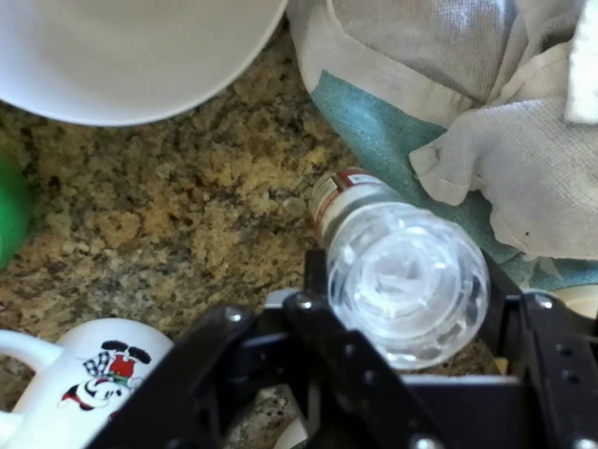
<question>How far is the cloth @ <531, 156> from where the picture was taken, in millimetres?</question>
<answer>200 millimetres</answer>
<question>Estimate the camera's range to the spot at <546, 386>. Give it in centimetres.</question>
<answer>8.3 centimetres</answer>
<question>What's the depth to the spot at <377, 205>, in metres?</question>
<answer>0.175 metres</answer>
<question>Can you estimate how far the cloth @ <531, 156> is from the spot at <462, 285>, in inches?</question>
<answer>3.4 inches</answer>
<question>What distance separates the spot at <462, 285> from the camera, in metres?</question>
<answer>0.149 metres</answer>
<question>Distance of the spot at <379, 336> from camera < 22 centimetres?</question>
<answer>yes</answer>
